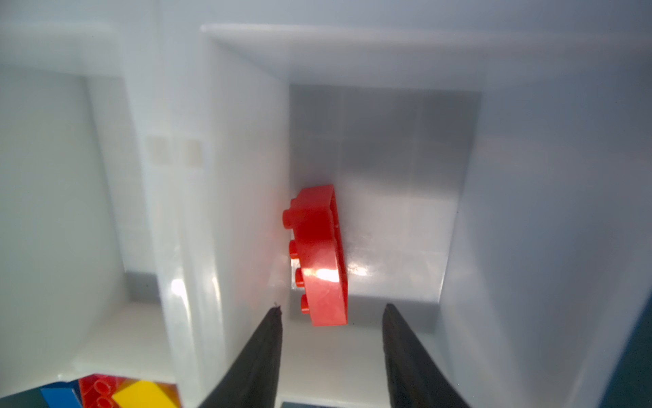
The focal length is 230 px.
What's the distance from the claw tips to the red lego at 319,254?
27 mm.
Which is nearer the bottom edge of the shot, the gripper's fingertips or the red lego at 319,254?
The gripper's fingertips.
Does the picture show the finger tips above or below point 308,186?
Below.
